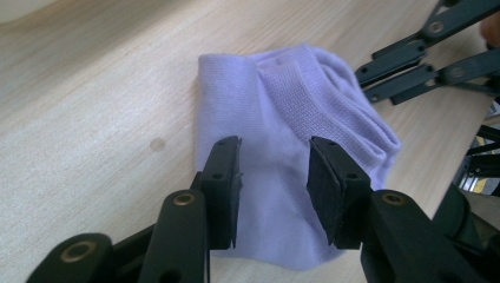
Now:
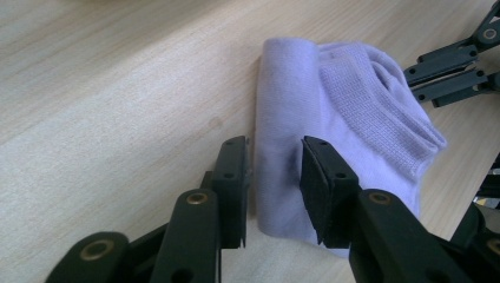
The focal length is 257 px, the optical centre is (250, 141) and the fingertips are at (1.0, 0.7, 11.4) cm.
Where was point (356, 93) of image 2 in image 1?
[301, 102]
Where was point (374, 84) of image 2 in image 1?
[325, 87]
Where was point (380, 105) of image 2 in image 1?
[327, 112]
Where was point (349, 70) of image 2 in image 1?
[293, 77]
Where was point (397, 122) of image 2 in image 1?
[345, 128]
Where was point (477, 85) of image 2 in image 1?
[432, 80]
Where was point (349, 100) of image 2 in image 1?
[295, 109]
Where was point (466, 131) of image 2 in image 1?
[434, 124]
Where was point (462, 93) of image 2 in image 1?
[417, 90]
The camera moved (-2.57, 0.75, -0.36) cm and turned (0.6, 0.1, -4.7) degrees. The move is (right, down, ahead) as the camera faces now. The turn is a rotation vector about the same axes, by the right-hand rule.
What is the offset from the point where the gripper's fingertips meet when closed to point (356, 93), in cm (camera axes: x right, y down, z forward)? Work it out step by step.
In image 1: (301, 102)
Lens distortion: small
Without the rotation = (301, 102) rotated by (-0.6, -0.1, 4.7) degrees = (303, 109)
Parallax in x = 303 − 356 = -53 px
Pixels from centre = 303 − 250 = 53 px
Depth = (focal length × move right − pixels from centre × move ahead) ÷ parallax = (257 × (-2.57) − 53 × (-0.36)) ÷ (-53) = (-660.49 − (-19.08)) ÷ (-53) = -641.41 ÷ (-53) = 12.1 cm
Right of the camera = (x − centre x) × depth ÷ focal length = (356 − 250) × 12.1 ÷ 257 = 5.0 cm
Down from the camera = (y − centre y) × depth ÷ focal length = (93 − 141) × 12.1 ÷ 257 = -2.3 cm
Offset = (right, down, depth) − fingertips = (5.0, -2.3, 12.1) − (1.0, 0.7, 11.4) = (4.0, -3.0, 0.7) cm
Between the fingers? no
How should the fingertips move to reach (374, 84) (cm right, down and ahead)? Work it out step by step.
In image 1: (325, 87)
Lens distortion: small
Without the rotation = (325, 87) rotated by (-0.6, -0.1, 4.7) degrees = (328, 96)
Parallax in x = 328 − 374 = -46 px
Pixels from centre = 328 − 250 = 78 px
Depth = (focal length × move right − pixels from centre × move ahead) ÷ parallax = (257 × (-2.57) − 78 × (-0.36)) ÷ (-46) = (-660.49 − (-28.08)) ÷ (-46) = -632.41 ÷ (-46) = 13.7 cm
Right of the camera = (x − centre x) × depth ÷ focal length = (374 − 250) × 13.7 ÷ 257 = 6.6 cm
Down from the camera = (y − centre y) × depth ÷ focal length = (84 − 141) × 13.7 ÷ 257 = -3.0 cm
Offset = (right, down, depth) − fingertips = (6.6, -3.0, 13.7) − (1.0, 0.7, 11.4) = (5.6, -3.7, 2.3) cm
Between the fingers? no
